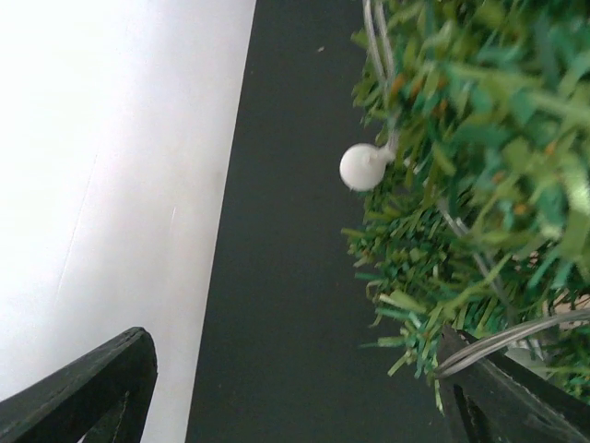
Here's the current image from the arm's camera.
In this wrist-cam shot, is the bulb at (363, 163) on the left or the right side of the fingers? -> Right
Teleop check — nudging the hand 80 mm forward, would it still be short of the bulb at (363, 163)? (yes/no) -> No
